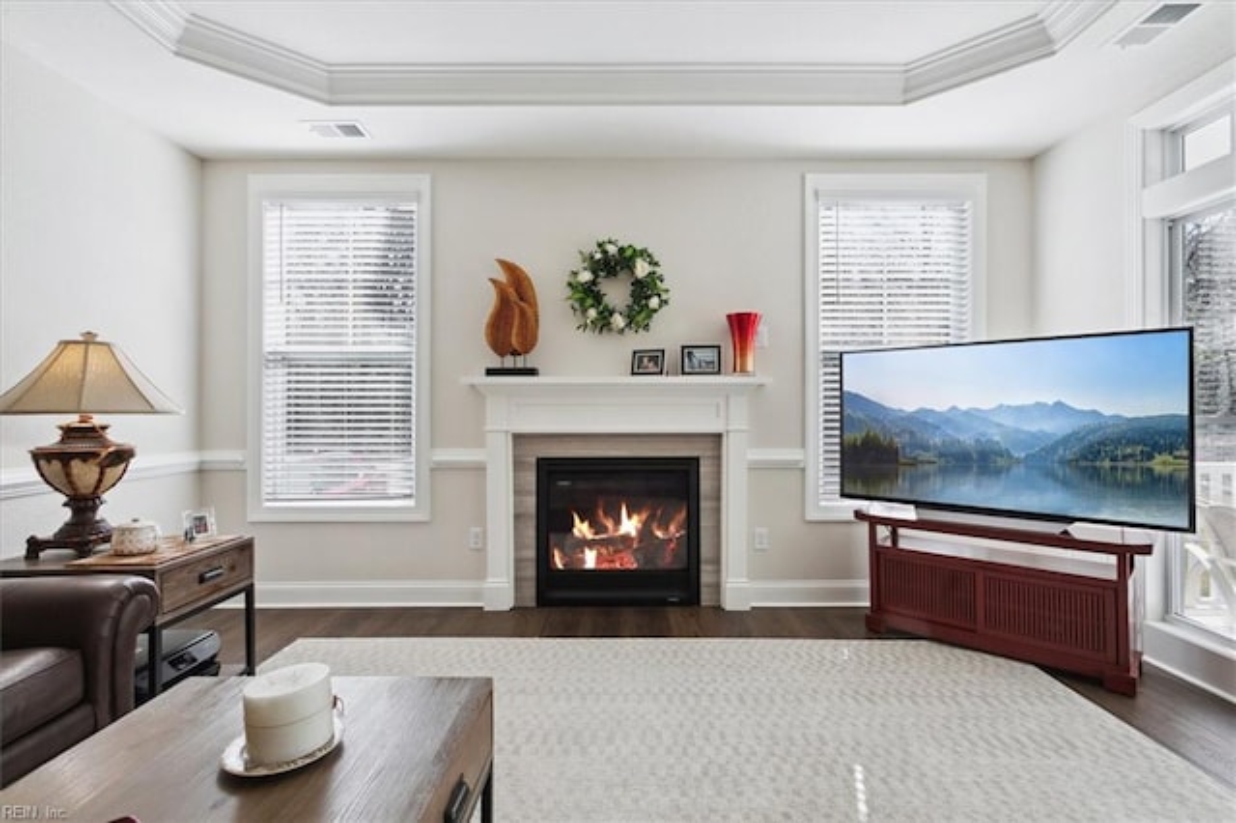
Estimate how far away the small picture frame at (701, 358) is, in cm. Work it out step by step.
Endpoints: (680, 360), (721, 360)
Actual size ~ 24.1 cm
Apparent size = 721 - 680 = 41 px
Focal length ~ 670 px
Distance from the camera = focal length * actual size / apparent size = 670 * 24.1 / 41 = 393.8 cm
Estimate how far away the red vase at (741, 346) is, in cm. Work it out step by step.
Endpoints: (743, 311), (743, 374)
Actual size ~ 36.3 cm
Apparent size = 374 - 311 = 63 px
Distance from the camera = focal length * actual size / apparent size = 670 * 36.3 / 63 = 386.0 cm
